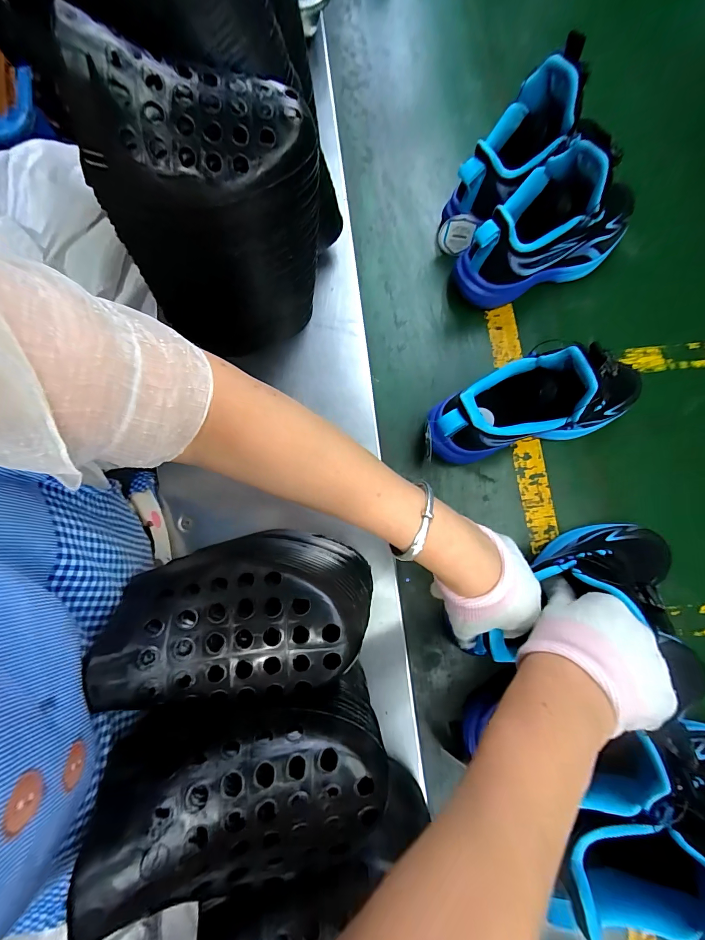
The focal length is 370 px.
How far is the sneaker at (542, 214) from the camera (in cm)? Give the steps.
Opposite edges: (618, 151), (468, 303)
Real span parallel to the image plane ≈ 23.1 cm
Apparent span = √((618 - 468)² + (303 - 151)²) = 214 px
Distance = focal length · real span / apparent span = 370 · 23.1 / 214 = 39.9 cm
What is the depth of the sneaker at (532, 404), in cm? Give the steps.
Opposite edges: (424, 430), (641, 378)
Real span parallel to the image plane ≈ 22.0 cm
Apparent span = √((641 - 424)² + (430 - 378)²) = 223 px
Distance = focal length · real span / apparent span = 370 · 22.0 / 223 = 36.5 cm
